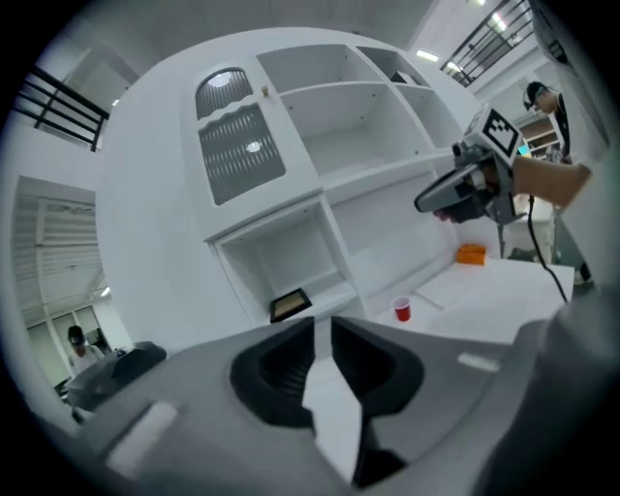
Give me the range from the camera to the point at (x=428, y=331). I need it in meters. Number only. 0.393
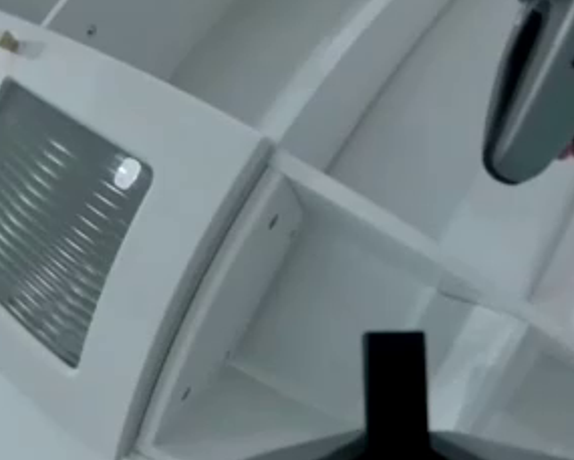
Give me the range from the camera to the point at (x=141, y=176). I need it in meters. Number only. 0.265
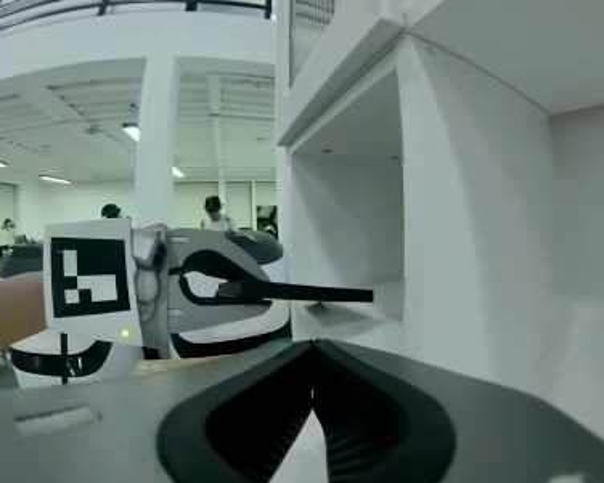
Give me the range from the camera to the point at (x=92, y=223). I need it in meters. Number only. 0.147
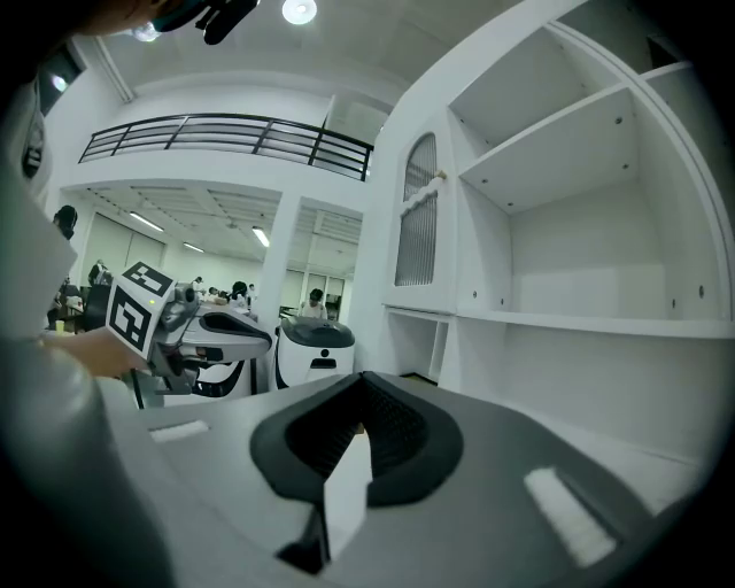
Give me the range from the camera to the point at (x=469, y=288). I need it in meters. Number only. 0.355
